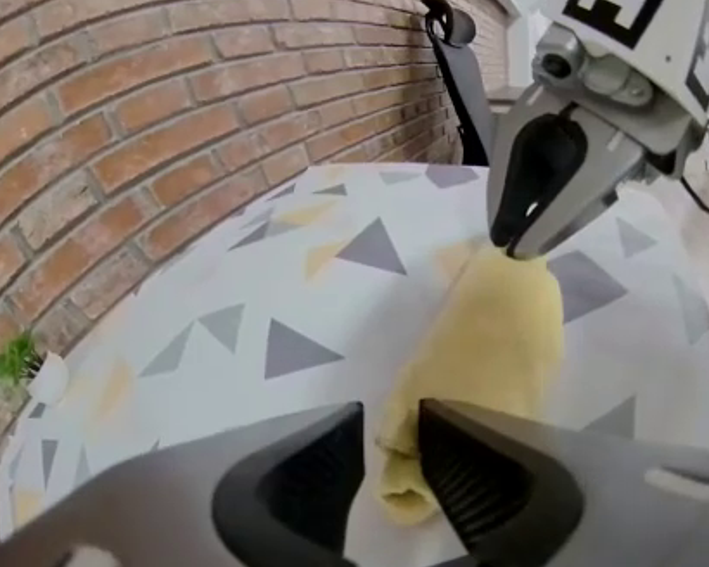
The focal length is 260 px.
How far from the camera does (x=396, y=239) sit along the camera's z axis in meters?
0.25

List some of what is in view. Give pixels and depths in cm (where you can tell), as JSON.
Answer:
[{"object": "towel", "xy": [490, 331], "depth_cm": 11.9}, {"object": "brick wall", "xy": [95, 61]}]

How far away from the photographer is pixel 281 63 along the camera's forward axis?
1.297ft

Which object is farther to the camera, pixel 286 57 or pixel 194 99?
pixel 286 57

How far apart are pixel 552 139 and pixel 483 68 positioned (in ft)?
5.47

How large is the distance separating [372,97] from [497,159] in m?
0.60

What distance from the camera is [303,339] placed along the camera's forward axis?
0.19m

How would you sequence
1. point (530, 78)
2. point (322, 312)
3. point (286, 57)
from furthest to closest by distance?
point (530, 78) > point (286, 57) > point (322, 312)

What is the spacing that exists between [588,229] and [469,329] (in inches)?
7.72

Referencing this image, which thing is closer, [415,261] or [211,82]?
[415,261]

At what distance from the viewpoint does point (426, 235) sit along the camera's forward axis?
0.25m

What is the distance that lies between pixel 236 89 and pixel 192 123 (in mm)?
97

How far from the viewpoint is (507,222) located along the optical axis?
154mm

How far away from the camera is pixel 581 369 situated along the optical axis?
11.0 centimetres

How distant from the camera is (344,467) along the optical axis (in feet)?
0.27

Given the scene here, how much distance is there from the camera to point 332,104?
0.52 m

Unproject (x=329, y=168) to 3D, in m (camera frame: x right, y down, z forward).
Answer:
(-0.054, -0.231, 0.498)

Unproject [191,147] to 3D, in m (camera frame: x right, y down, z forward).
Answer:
(-0.256, -0.203, 0.345)
